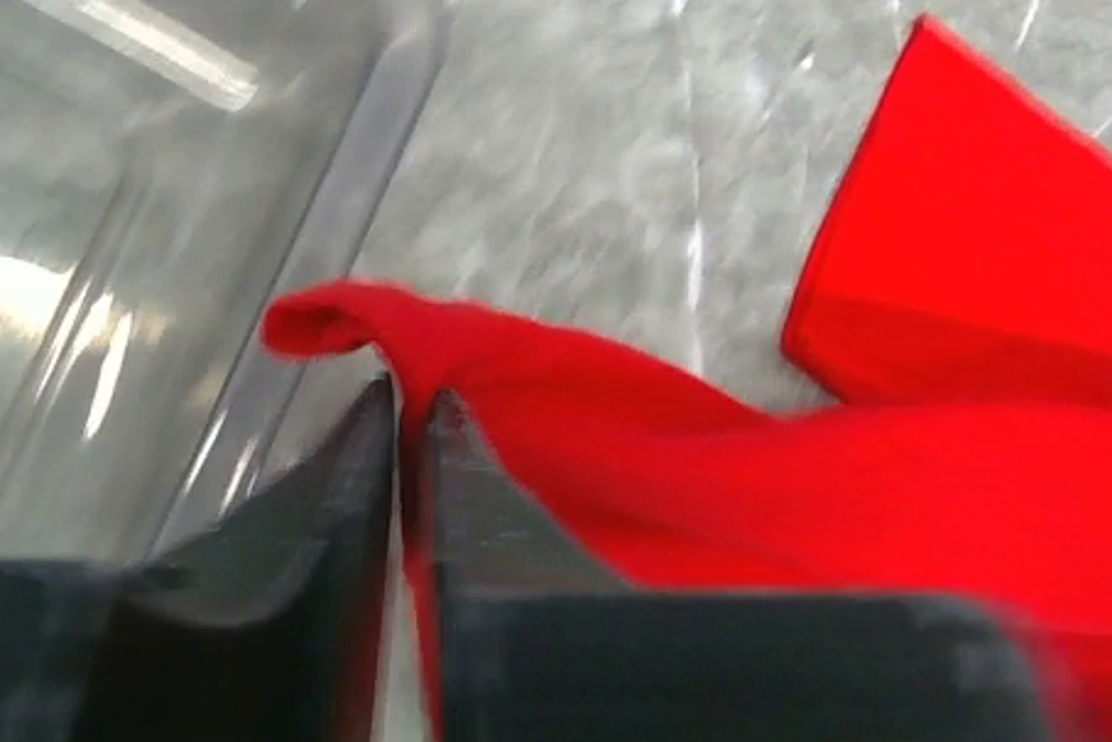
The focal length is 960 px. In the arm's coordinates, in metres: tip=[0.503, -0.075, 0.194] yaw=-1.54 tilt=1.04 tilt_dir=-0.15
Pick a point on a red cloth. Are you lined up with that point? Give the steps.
Red cloth: pixel (1022, 312)
Spot straight below the gripper: (279, 412)
Gap right in the picture ≈ 0.297 m
Gap up in the picture ≈ 0.045 m
Picture right, in the arm's axes = (cos(yaw), sin(yaw)) = (cos(-1.54), sin(-1.54)) = (0.031, -1.000)
Picture up, in the arm's axes = (-sin(yaw), cos(yaw)) = (1.000, 0.031)
Move = gap right * picture right + gap up * picture up = 0.297 * (0.031, -1.000) + 0.045 * (1.000, 0.031) = (0.054, -0.296) m
New position = tip + move = (0.503, -0.075) + (0.054, -0.296) = (0.557, -0.371) m
Distance to move = sqrt(0.054^2 + (-0.296)^2) = 0.301 m
Lined up (within 0.02 m)? 0.301 >= 0.02, so no
